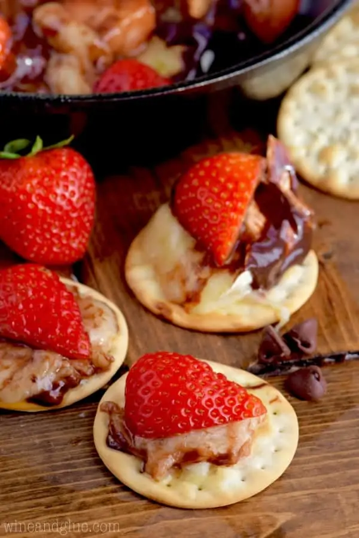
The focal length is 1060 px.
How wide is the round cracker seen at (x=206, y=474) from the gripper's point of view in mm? 50 mm.
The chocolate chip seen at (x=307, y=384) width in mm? 9 mm.
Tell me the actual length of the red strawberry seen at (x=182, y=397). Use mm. 36 mm.
